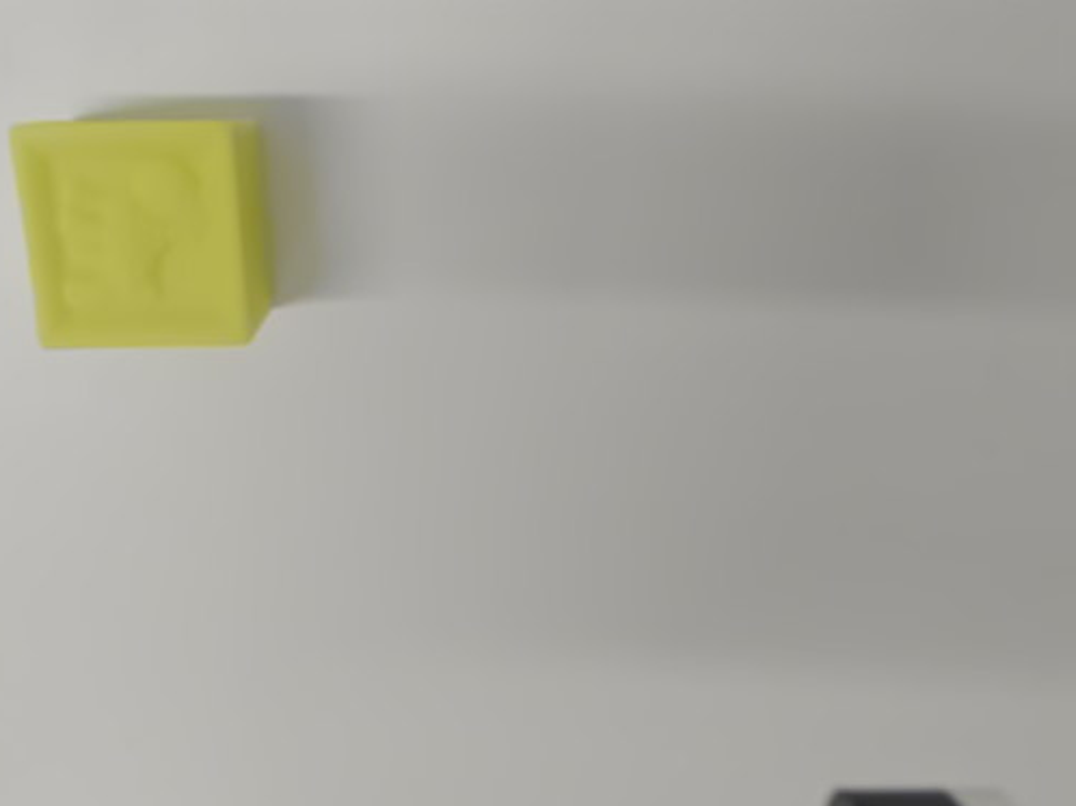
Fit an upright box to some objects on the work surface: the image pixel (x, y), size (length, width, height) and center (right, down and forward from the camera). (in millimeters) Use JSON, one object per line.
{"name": "yellow cube", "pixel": [139, 234], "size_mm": [55, 53, 52], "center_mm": [-100, -46, 289]}

